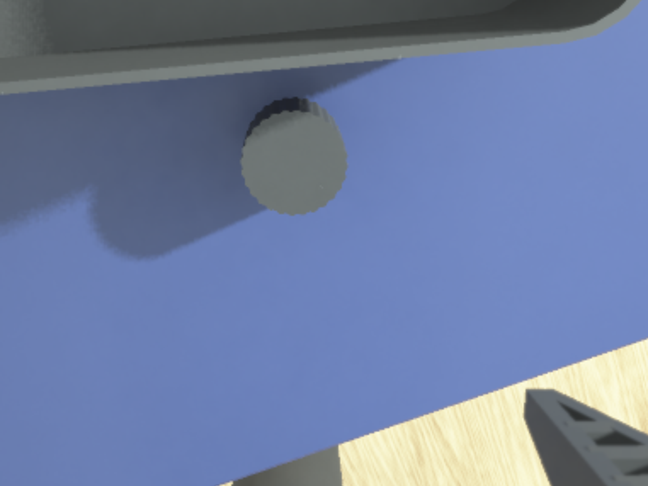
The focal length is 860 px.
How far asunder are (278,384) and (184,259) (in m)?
0.053

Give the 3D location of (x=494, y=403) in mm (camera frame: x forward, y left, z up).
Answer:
(1046, -206, -195)

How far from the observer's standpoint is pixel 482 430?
1057 mm

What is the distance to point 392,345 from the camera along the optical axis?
0.927 ft

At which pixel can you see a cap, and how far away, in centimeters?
(293,157), 23.6 centimeters

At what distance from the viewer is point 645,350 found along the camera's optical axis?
1034 millimetres

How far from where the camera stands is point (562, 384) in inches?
41.05

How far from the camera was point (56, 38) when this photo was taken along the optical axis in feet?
0.808

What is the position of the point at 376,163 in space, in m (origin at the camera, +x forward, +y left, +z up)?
(0.264, -0.016, 0.024)

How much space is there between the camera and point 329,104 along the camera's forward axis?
0.847ft

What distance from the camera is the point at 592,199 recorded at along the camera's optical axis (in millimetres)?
271

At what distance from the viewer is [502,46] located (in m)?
0.177
